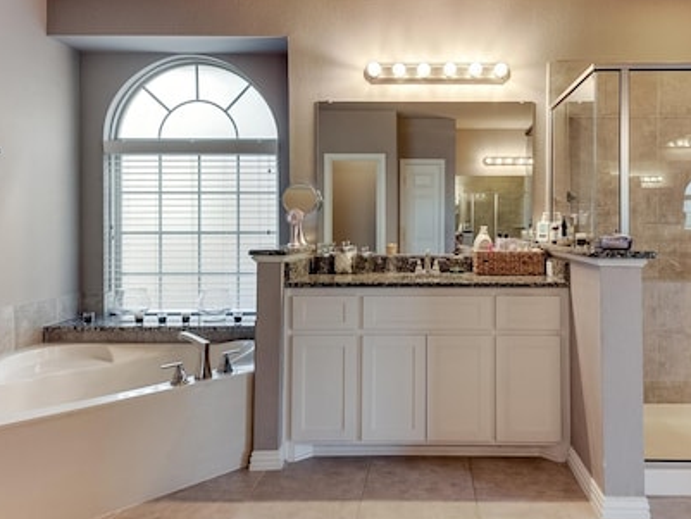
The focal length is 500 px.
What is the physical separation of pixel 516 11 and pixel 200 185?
89.2 inches

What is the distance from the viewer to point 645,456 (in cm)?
206

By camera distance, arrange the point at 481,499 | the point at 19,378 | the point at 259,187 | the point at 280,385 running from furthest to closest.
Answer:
the point at 259,187 > the point at 19,378 > the point at 280,385 > the point at 481,499

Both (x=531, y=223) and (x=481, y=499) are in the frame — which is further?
(x=531, y=223)

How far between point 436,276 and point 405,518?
107 centimetres

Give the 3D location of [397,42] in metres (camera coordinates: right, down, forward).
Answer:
(0.31, -1.27, 2.83)

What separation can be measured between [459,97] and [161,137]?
1.98 meters

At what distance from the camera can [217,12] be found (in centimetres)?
295

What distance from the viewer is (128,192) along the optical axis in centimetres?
351

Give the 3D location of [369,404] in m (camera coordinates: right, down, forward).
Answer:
(0.13, 0.67, 2.40)

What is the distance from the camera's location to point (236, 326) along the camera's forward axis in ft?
9.92

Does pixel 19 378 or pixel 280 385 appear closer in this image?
pixel 280 385

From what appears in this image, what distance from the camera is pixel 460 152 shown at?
282cm

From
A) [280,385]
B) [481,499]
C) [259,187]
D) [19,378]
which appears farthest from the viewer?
[259,187]

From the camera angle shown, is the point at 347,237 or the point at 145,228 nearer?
the point at 347,237

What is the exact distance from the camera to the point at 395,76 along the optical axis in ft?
9.25

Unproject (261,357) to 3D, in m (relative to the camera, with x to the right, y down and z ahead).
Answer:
(-0.37, 0.44, 2.40)

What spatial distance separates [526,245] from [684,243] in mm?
883

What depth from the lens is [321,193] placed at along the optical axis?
295 cm

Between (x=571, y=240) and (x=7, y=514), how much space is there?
2.52 metres

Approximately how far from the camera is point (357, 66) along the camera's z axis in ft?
9.45

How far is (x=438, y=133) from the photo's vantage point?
2838 millimetres

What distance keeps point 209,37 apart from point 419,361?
7.20 feet
